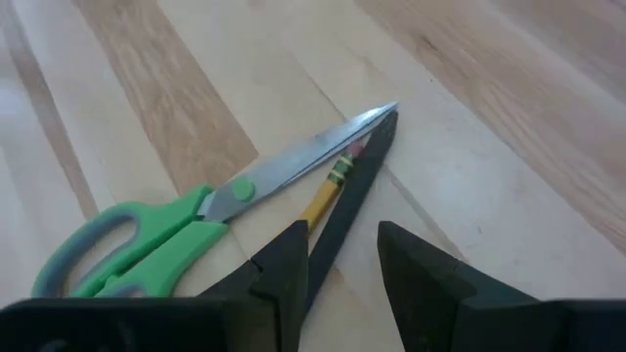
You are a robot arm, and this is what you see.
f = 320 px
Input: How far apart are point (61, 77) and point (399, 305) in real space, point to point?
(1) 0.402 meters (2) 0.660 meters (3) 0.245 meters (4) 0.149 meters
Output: (3) 0.245 meters
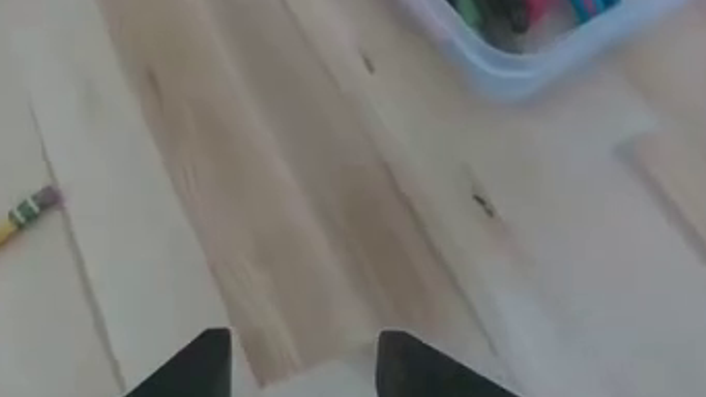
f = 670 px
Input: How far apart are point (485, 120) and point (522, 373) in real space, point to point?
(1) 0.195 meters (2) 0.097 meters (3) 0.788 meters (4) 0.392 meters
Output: (2) 0.097 meters
